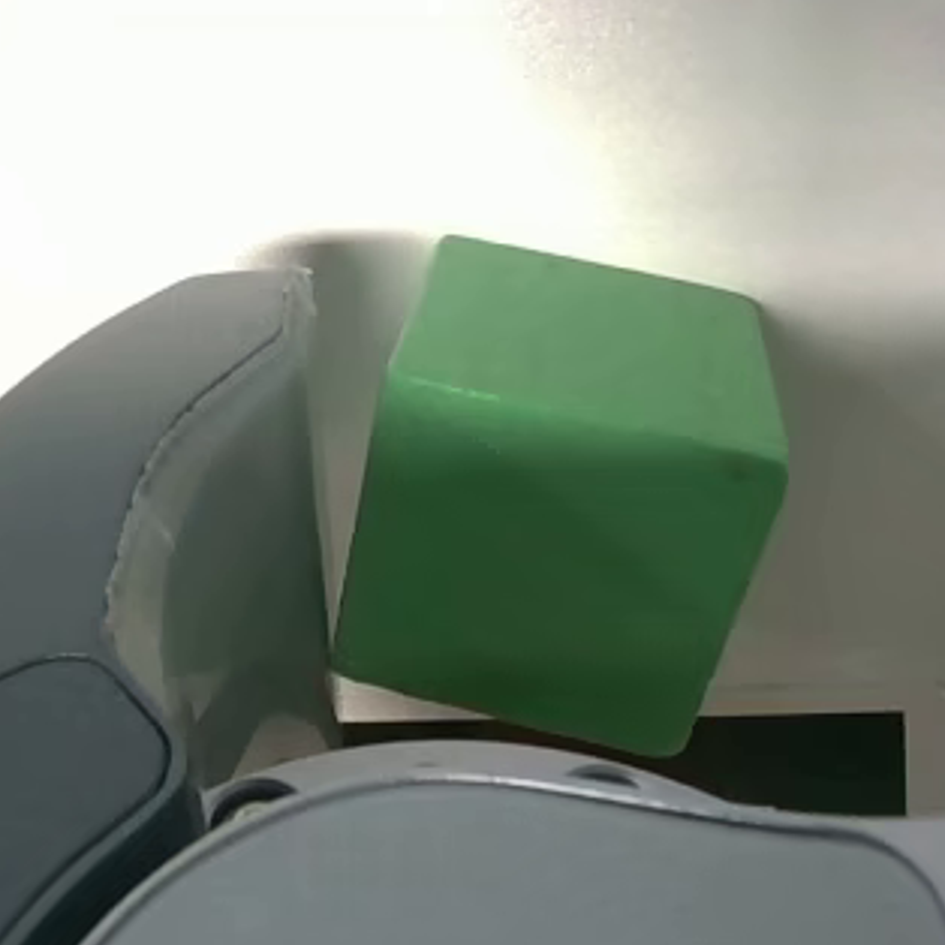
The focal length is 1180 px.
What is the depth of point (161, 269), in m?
0.16
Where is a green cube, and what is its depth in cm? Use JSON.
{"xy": [579, 455], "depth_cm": 11.2}
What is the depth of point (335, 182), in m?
0.15
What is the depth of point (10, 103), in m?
0.15
